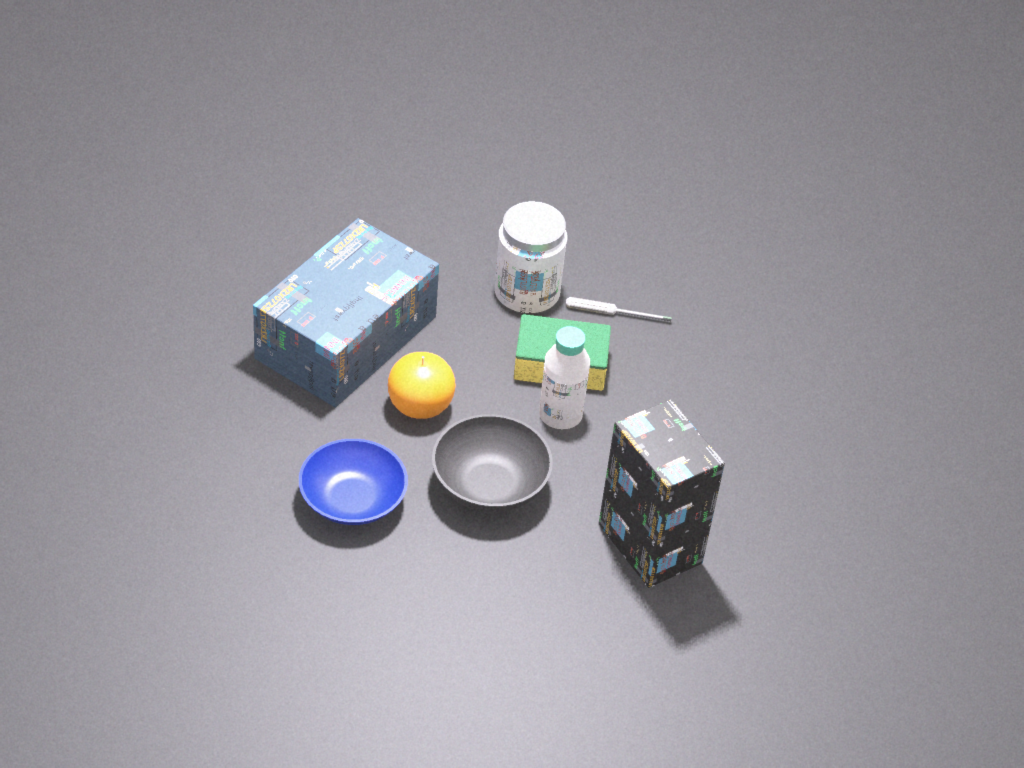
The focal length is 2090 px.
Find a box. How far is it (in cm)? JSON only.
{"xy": [660, 492], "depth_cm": 199.2}
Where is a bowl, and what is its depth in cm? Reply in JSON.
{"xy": [353, 481], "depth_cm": 215.4}
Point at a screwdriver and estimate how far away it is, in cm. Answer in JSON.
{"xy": [606, 308], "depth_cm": 234.2}
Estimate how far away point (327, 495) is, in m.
2.139
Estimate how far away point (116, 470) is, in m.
2.147
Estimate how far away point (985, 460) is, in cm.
224.0
